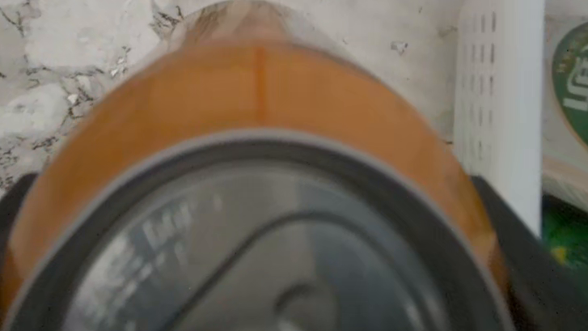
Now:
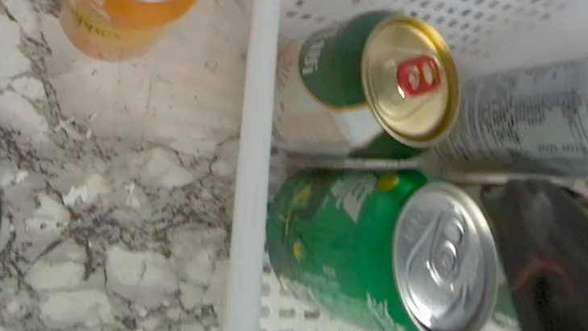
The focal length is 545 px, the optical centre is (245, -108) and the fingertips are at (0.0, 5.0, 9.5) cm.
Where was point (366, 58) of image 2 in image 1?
out of view
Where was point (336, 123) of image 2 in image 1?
out of view
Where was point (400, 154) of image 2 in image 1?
out of view
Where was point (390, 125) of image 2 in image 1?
out of view
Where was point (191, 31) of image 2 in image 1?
[370, 1]
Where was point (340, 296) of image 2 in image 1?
out of view
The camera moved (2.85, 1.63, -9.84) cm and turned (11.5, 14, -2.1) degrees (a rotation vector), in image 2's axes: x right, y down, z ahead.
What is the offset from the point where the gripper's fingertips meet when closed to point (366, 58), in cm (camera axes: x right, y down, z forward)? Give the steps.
Match in image 1: out of view, so can't triangulate
Depth ≈ 24.7 cm
Right of the camera ≈ 5.5 cm
Down from the camera ≈ 7.0 cm
From the fingertips = (right, down, depth) - fingertips = (5.5, 7.0, 24.7) - (0.0, 5.0, 9.5) = (5.5, 2.0, 15.2) cm
Between the fingers? no
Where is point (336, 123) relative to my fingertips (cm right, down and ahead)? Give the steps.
Match in image 1: out of view, so can't triangulate
Depth ≈ 25.2 cm
Right of the camera ≈ 4.2 cm
Down from the camera ≈ 10.0 cm
From the fingertips = (right, down, depth) - fingertips = (4.2, 10.0, 25.2) - (0.0, 5.0, 9.5) = (4.2, 5.0, 15.7) cm
Between the fingers? no
